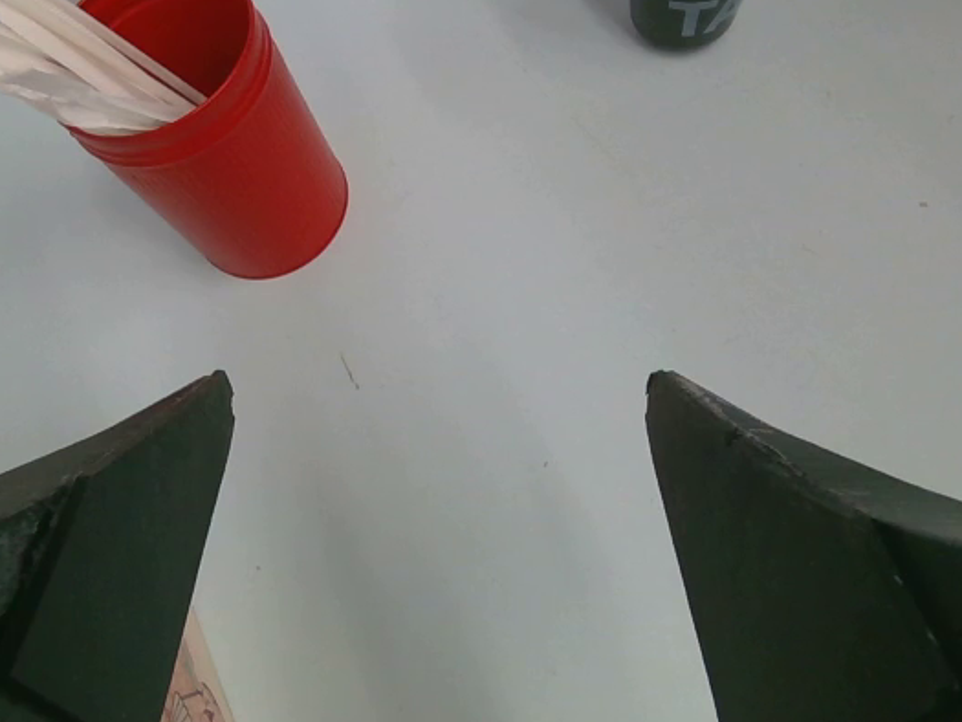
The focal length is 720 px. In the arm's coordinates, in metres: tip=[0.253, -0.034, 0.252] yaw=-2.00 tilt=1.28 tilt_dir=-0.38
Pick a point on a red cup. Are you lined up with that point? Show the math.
Red cup: at (228, 120)
Going straight down, the gripper lands at: (523, 522)
Offset right in the image ≈ -0.115 m
Offset up in the image ≈ 0.164 m
Image right, in the arm's axes = (cos(yaw), sin(yaw)) = (cos(-2.00), sin(-2.00)) = (-0.416, -0.909)
Image up, in the arm's axes = (-sin(yaw), cos(yaw)) = (0.909, -0.416)
Move = offset right × image right + offset up × image up = -0.115 × (-0.416, -0.909) + 0.164 × (0.909, -0.416) = (0.197, 0.036) m
Target = tip + move = (0.253, -0.034) + (0.197, 0.036) = (0.450, 0.002) m
Length of the move = √(0.197² + 0.036²) = 0.200 m
Lined up (within 0.02 m)? 0.200 ≥ 0.02, so no
